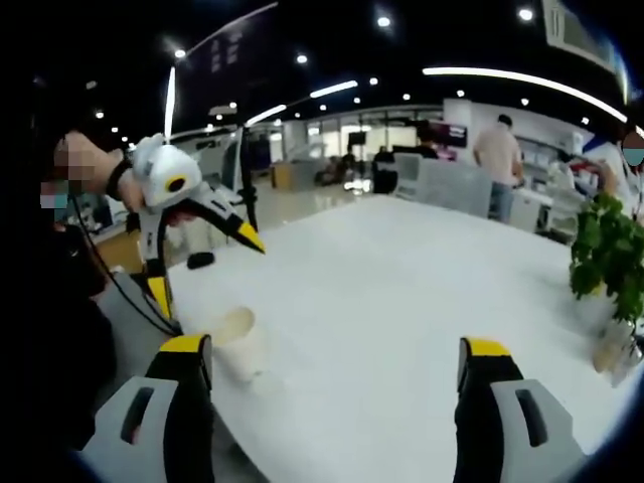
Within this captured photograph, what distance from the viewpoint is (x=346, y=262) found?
558 mm

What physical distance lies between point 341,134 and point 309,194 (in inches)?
80.02

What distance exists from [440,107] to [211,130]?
6.134 m

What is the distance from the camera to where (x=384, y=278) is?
19.09 inches

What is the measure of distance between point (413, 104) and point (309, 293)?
5789mm

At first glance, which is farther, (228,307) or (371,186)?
(371,186)

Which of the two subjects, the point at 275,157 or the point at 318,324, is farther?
the point at 275,157

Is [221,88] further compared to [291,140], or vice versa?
[291,140]

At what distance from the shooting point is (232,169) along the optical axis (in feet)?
2.173

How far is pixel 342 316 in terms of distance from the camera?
1.240 feet

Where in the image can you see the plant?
[612, 264]

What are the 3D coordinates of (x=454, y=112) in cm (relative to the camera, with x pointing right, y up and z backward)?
(278.6, 304.8, -362.1)

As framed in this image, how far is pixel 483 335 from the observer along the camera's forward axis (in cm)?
28.9

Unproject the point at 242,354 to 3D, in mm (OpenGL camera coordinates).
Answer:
(-105, -127, -207)

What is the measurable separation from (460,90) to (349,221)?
4.858m

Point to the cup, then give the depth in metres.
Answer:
(233, 342), 0.196 metres

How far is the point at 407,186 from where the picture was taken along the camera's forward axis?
7.441 ft

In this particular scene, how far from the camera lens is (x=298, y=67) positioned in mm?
3057

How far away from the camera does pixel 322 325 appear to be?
0.357m
